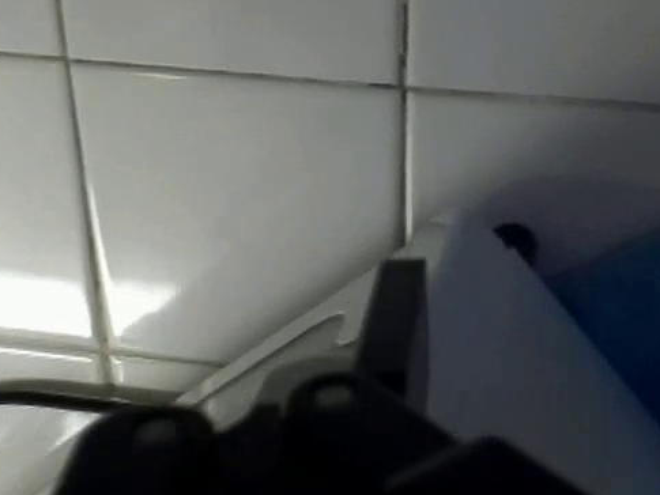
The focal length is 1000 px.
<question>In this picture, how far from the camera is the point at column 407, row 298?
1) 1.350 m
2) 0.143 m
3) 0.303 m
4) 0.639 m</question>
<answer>2) 0.143 m</answer>
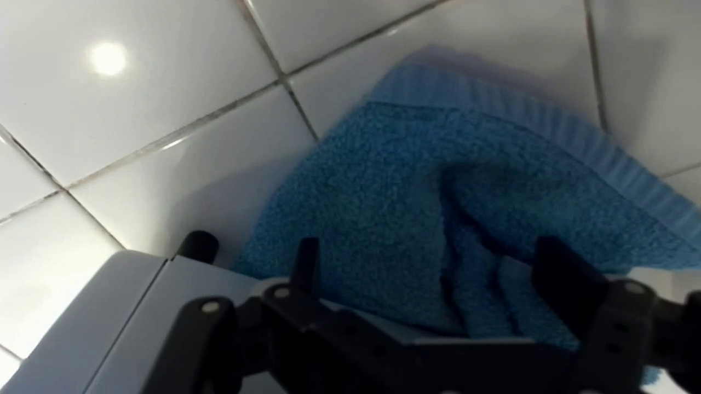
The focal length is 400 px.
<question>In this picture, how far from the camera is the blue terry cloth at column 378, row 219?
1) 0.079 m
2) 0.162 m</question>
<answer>2) 0.162 m</answer>
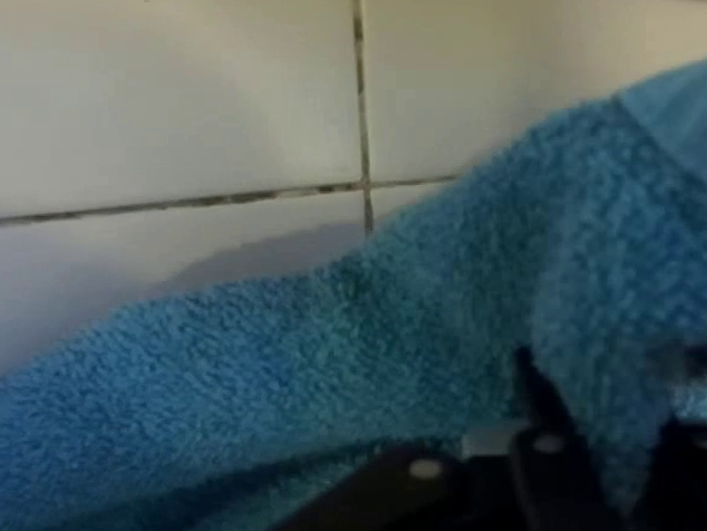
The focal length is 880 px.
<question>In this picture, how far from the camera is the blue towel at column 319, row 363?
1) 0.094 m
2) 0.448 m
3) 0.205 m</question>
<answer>3) 0.205 m</answer>
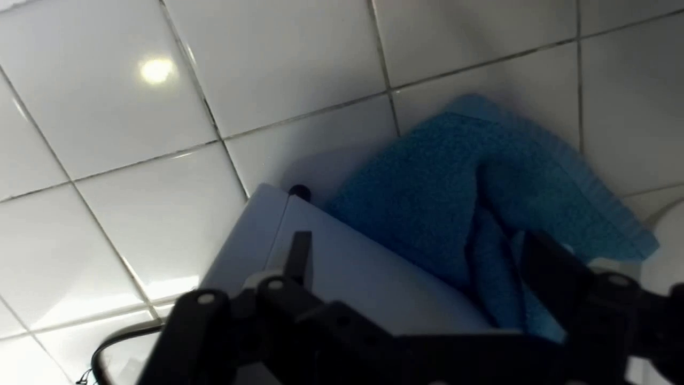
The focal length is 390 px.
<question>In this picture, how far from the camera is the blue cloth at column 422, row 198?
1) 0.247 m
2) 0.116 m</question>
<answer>1) 0.247 m</answer>
